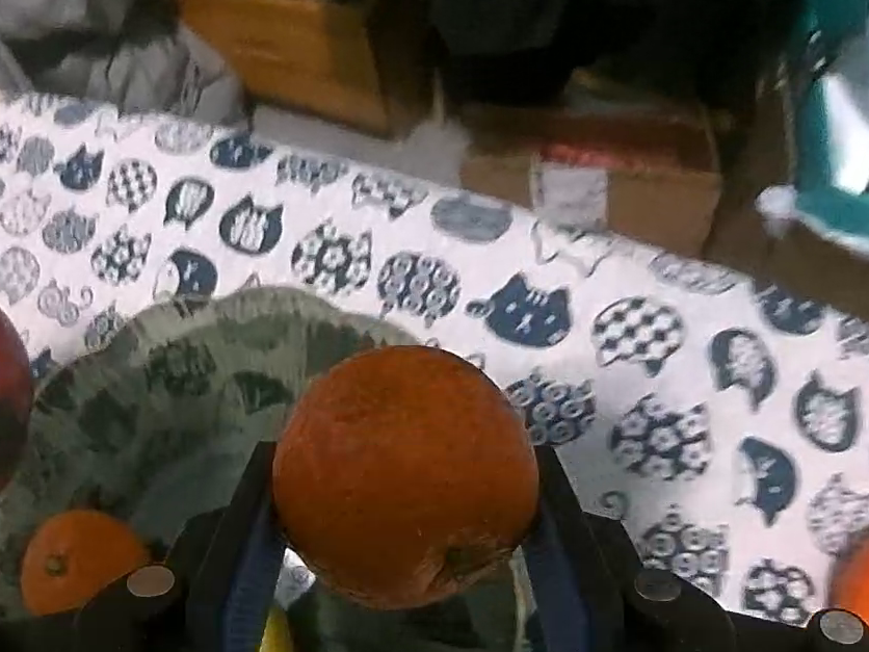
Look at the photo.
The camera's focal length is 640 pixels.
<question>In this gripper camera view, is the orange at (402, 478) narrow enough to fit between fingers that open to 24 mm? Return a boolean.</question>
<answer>false</answer>
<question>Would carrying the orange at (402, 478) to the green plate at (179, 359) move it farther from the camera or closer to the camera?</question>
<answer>farther</answer>
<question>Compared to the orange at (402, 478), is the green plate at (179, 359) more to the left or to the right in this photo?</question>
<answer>left</answer>
